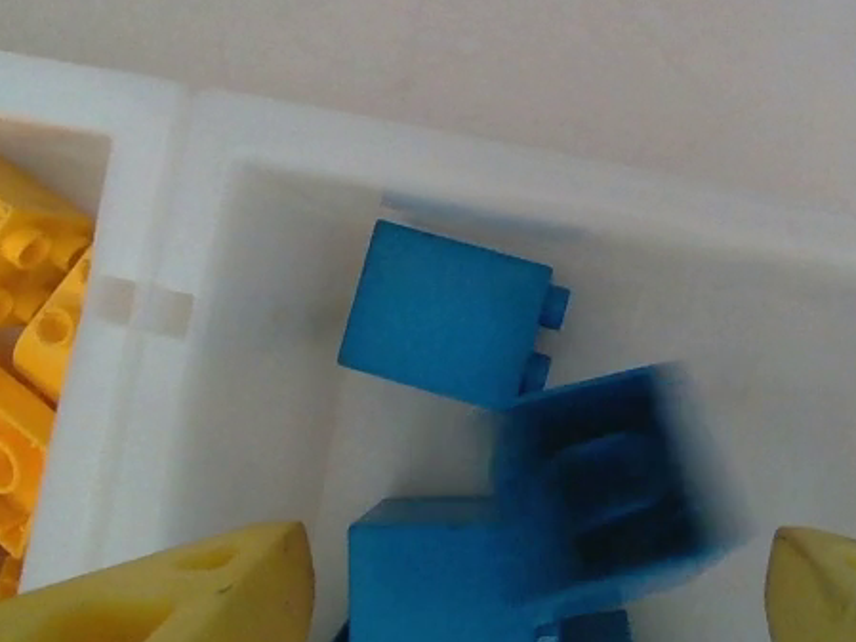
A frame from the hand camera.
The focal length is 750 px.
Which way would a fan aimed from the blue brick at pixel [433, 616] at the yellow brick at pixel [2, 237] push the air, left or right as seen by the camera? left
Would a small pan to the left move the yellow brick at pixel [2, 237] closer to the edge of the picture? no
